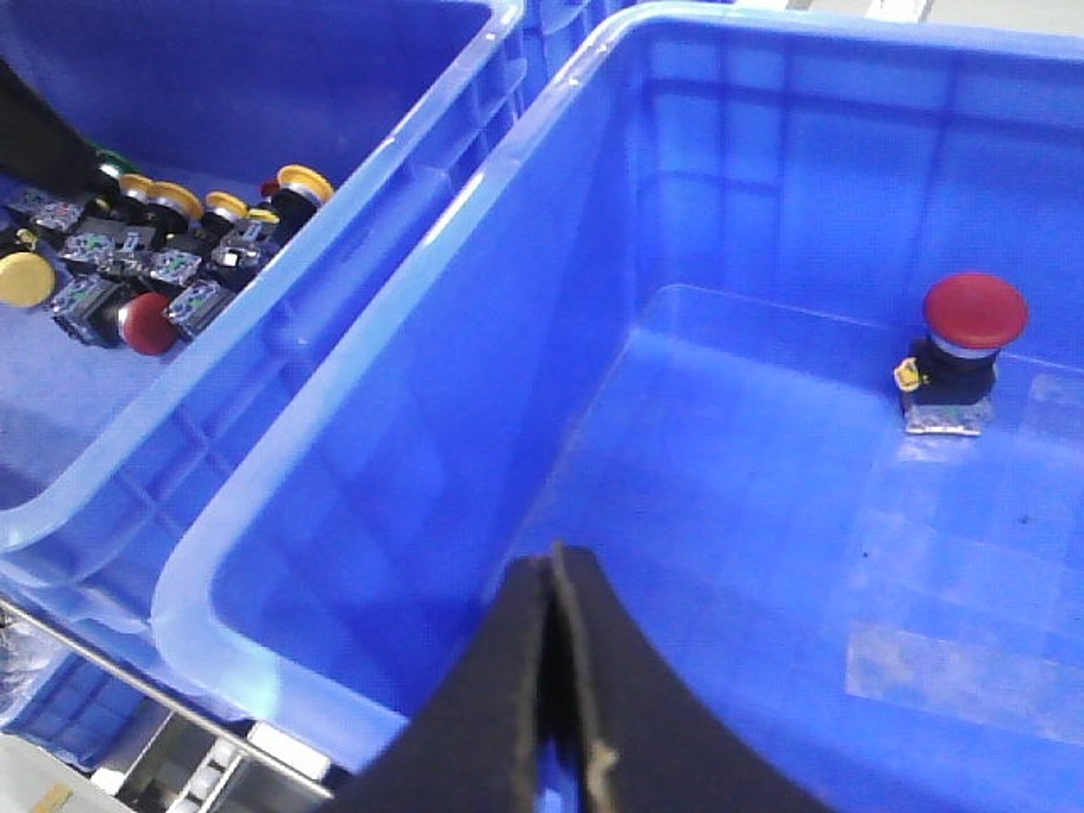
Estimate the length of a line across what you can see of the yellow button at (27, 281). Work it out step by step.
Actual span ~ 3.5 cm
Opposite edges: (27, 253), (27, 307)
Span in the image = 307 - 253 = 54 px
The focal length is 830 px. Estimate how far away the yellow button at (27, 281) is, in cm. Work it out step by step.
Depth = focal length * actual span / span in the image = 830 * 3.5 / 54 = 53.8 cm
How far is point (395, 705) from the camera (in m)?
0.315
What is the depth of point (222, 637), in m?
0.194
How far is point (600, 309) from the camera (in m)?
0.397
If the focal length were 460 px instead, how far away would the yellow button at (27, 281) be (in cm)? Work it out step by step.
Depth = focal length * actual span / span in the image = 460 * 3.5 / 54 = 29.8 cm
